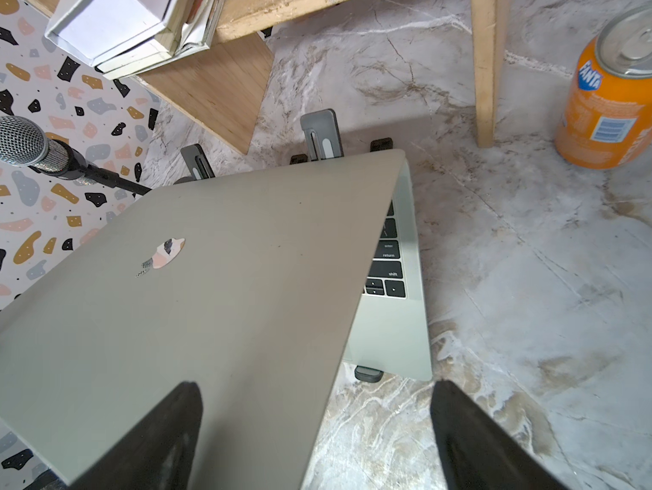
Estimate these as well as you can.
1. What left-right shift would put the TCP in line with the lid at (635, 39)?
Right 20.3 centimeters.
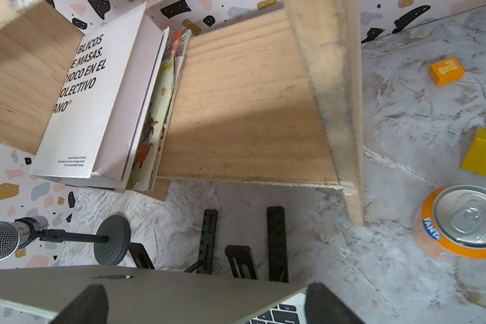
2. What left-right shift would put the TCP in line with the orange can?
Right 23.4 centimeters.
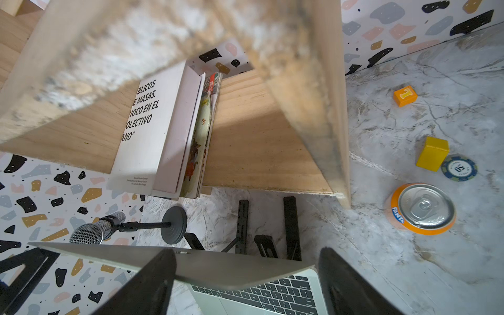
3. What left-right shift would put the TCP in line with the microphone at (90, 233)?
Left 31.0 centimeters.
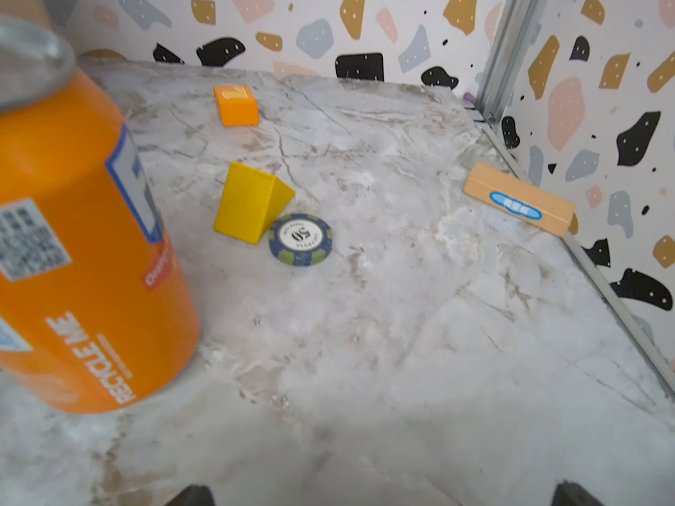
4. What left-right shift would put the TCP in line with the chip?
Left 5.8 centimeters.
